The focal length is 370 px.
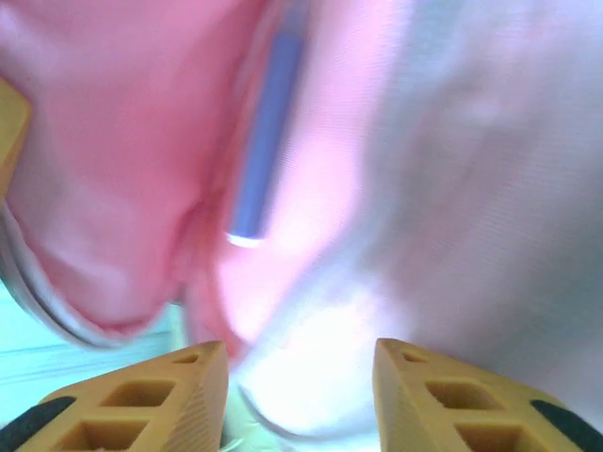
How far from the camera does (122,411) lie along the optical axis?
0.060m

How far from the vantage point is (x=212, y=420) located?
0.264ft

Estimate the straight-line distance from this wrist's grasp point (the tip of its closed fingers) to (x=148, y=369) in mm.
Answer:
38

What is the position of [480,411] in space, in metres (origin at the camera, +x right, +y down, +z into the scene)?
(0.030, 0.031, 0.061)

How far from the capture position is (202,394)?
7.2 centimetres

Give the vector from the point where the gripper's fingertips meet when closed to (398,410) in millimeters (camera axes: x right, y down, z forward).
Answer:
(18, 2, -20)

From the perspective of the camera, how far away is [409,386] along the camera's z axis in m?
0.069

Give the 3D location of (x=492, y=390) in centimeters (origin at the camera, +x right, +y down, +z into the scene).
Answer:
(3.5, 3.1, 6.8)

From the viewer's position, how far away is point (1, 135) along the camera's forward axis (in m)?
0.081

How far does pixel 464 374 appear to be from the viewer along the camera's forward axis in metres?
0.073

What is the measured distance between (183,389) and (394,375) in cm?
4.2

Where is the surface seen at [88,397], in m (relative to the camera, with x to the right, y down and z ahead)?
(-0.038, 0.031, 0.065)

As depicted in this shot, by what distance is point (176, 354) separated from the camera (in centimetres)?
8.2

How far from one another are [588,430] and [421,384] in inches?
0.99

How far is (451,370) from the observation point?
75 millimetres

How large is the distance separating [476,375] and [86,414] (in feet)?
0.234

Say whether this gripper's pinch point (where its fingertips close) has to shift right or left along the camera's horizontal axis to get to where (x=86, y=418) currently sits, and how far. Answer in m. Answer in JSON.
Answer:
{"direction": "left", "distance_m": 0.036}

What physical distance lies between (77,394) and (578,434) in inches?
3.27

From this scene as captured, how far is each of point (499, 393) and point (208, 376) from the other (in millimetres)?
57

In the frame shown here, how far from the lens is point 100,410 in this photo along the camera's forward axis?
0.061 meters
